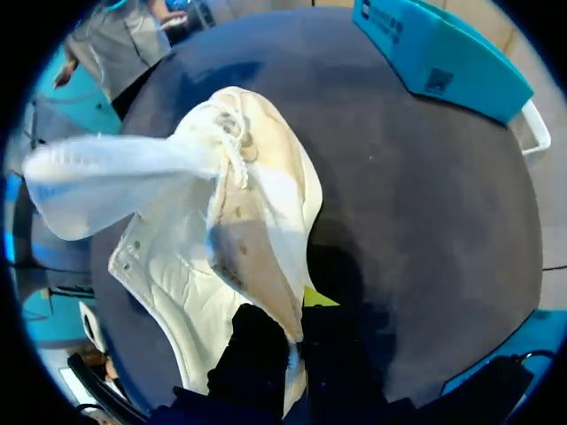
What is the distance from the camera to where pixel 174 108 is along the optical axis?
244mm

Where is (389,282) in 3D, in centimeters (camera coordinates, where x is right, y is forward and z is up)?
(8.7, 15.1, -6.0)

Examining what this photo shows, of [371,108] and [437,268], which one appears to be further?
[371,108]

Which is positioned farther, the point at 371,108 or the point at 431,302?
the point at 371,108

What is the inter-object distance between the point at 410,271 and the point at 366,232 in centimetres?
6.1

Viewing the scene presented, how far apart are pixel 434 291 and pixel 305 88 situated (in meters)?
0.291

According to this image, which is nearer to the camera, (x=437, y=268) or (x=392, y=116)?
(x=437, y=268)

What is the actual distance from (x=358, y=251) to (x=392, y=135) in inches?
5.44

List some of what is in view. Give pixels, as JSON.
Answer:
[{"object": "box", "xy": [443, 53]}, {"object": "shoe", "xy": [231, 221]}, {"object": "tongue", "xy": [97, 191]}]

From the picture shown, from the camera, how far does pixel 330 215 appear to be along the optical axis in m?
0.171

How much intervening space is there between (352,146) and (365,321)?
0.177 m

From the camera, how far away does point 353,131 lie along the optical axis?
0.187 metres

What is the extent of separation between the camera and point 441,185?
16.2 centimetres

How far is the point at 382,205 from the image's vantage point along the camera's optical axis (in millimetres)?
167

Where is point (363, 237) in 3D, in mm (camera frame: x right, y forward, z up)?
(62, 163, -18)

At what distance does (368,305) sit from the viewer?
149 mm

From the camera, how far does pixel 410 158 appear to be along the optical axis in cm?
17.2

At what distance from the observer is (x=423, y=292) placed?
5.62 inches
